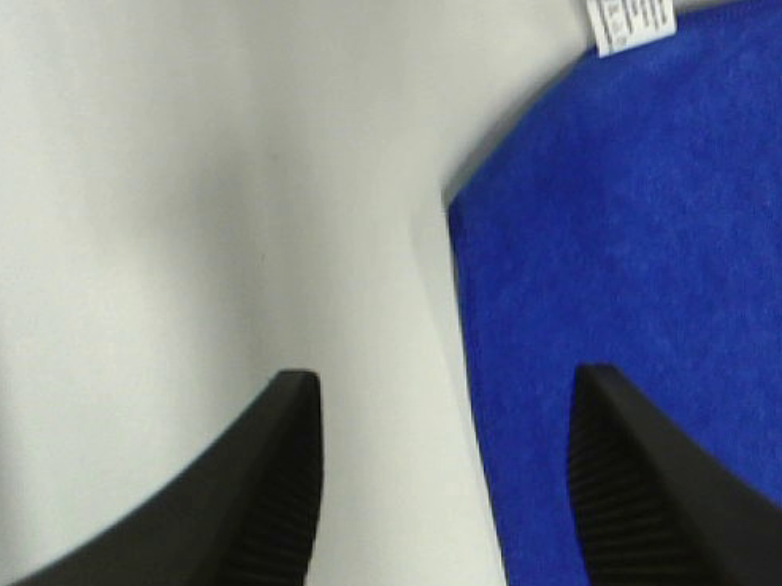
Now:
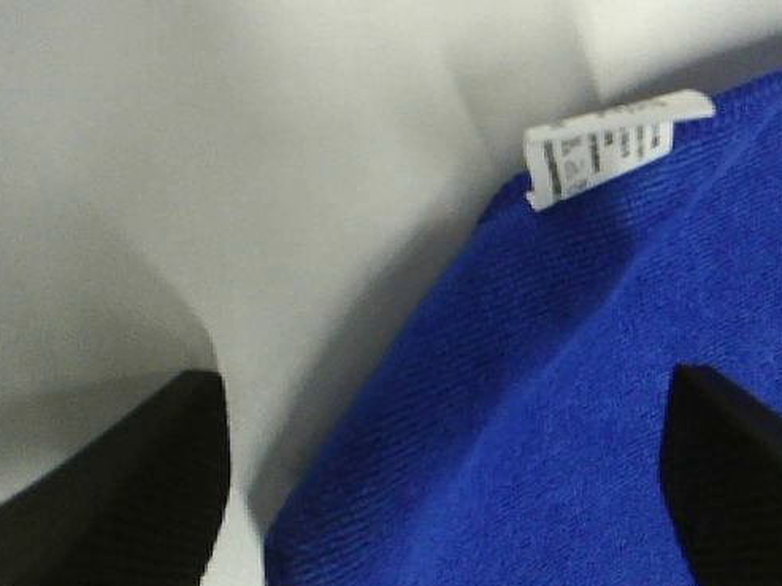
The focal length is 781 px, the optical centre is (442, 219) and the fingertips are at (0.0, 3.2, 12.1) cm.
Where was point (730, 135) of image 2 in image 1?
[718, 32]
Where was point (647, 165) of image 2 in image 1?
[663, 39]
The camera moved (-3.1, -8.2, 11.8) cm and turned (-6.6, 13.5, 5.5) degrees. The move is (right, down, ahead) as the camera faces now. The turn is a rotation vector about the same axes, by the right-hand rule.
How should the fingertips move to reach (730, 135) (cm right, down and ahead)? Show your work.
Same point in image 1: (718, 32)
Lens distortion: small
Corrected for the turn = (718, 32) rotated by (6.6, -13.5, -5.5) degrees = (507, -71)
Disparity in x = 507 − 730 = -223 px
Pixels from centre = 507 − 442 = 65 px
Depth = (focal length × move right − pixels from centre × move ahead) ÷ disparity = (781 × (-3.1) − 65 × 11.8) ÷ (-223) = (-2421.1 − 767) ÷ (-223) = -3188.1 ÷ (-223) = 14.3 cm
Right of the camera = (x − centre x) × depth ÷ focal length = (730 − 442) × 14.3 ÷ 781 = 5.3 cm
Down from the camera = (y − centre y) × depth ÷ focal length = (135 − 219) × 14.3 ÷ 781 = -1.5 cm
From the fingertips = (right, down, depth) − fingertips = (5.3, -1.5, 14.3) − (0.0, 3.2, 12.1) = (5.3, -4.7, 2.2) cm
Would the fingertips close on that exact spot? no
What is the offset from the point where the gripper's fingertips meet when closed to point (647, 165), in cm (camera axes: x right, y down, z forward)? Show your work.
Same point in image 1: (663, 39)
Lens distortion: small
Corrected for the turn = (663, 39) rotated by (6.6, -13.5, -5.5) degrees = (455, -63)
Disparity in y = -63 − 165 = -228 px
Pixels from centre = -63 − 219 = -282 px
Depth = (focal length × move down − pixels from centre × move ahead) ÷ disparity = (781 × (-8.2) − (-282) × 11.8) ÷ (-228) = (-6404.2 − (-3327.6)) ÷ (-228) = -3076.6 ÷ (-228) = 13.5 cm
Right of the camera = (x − centre x) × depth ÷ focal length = (647 − 442) × 13.5 ÷ 781 = 3.5 cm
Down from the camera = (y − centre y) × depth ÷ focal length = (165 − 219) × 13.5 ÷ 781 = -0.9 cm
From the fingertips = (right, down, depth) − fingertips = (3.5, -0.9, 13.5) − (0.0, 3.2, 12.1) = (3.5, -4.1, 1.4) cm
Would the fingertips close on that exact spot? no
